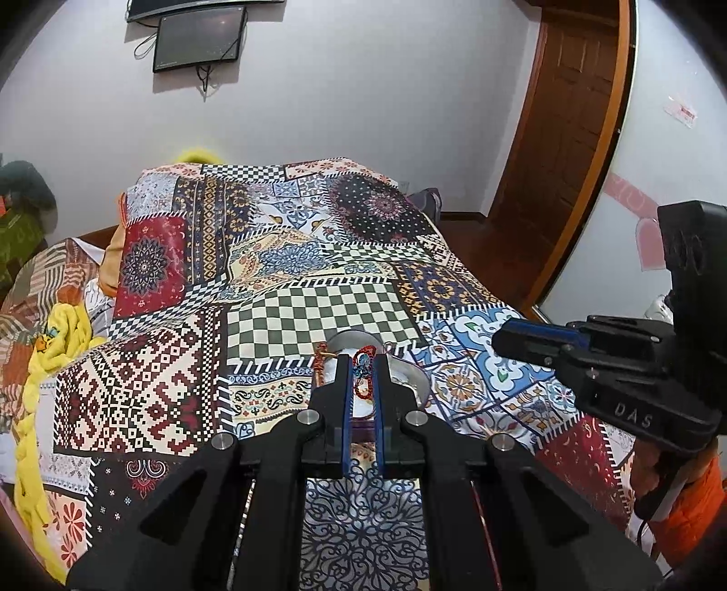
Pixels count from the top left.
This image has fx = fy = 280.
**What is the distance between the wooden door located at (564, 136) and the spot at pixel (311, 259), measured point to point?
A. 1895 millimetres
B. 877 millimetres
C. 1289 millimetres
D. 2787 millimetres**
A

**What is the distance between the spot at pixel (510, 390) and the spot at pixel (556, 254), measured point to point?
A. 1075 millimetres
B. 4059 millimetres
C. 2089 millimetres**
A

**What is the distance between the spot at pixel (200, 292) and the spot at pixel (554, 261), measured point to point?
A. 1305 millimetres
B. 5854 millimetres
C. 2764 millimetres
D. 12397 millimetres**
A

